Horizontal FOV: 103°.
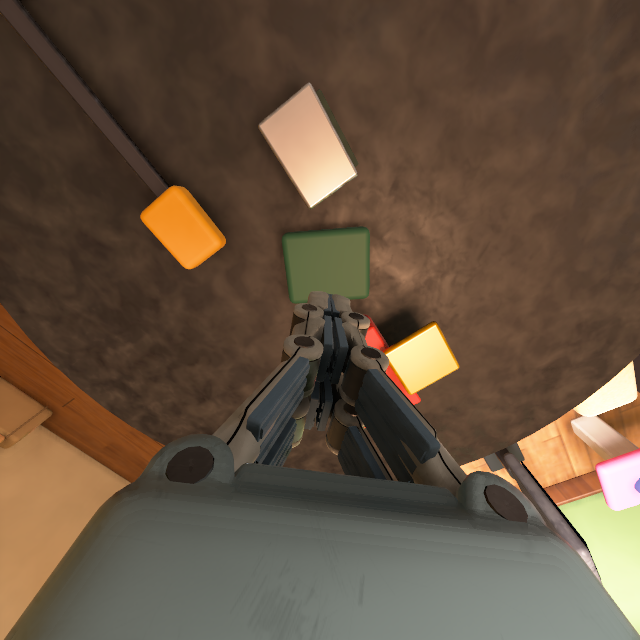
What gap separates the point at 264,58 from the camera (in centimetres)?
30.4

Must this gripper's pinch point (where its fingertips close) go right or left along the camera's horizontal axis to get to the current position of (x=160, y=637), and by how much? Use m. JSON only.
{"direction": "left", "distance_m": 0.019}

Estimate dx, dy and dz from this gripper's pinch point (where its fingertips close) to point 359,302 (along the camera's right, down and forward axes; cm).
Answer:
(6.6, -4.2, 28.8)

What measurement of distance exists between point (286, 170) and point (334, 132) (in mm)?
71

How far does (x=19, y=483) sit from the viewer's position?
1.421m

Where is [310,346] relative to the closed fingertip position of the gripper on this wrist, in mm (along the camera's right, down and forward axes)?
(-5, -3, -58)

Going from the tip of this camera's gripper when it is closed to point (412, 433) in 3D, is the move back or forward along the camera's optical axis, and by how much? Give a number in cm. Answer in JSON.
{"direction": "back", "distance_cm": 8.1}

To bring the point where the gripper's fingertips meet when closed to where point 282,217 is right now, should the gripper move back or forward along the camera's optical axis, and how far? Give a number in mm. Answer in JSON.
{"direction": "forward", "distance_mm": 230}

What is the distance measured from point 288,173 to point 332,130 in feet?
0.230

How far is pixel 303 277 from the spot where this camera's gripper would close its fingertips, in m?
0.251

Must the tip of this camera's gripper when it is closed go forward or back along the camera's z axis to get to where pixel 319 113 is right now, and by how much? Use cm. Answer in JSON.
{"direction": "forward", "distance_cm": 14.4}

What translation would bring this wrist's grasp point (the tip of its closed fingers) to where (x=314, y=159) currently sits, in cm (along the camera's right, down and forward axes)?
(-0.8, -20.8, 16.1)

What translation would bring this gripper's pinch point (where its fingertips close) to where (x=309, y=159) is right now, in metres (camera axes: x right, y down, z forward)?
(-0.014, -0.208, 0.161)

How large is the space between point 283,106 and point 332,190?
103 mm

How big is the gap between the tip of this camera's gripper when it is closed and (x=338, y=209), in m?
0.287

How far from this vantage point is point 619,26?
29.5 cm

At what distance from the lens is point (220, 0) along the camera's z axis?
11.15 inches

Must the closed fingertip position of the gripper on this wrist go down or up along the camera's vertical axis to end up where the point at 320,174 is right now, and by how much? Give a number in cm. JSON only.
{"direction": "up", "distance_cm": 19.4}

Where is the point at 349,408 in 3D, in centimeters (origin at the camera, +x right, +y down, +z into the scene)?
(1.2, 3.7, 10.7)

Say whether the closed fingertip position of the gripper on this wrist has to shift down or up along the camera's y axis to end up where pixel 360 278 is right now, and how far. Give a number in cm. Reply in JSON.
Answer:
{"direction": "up", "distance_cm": 7.6}
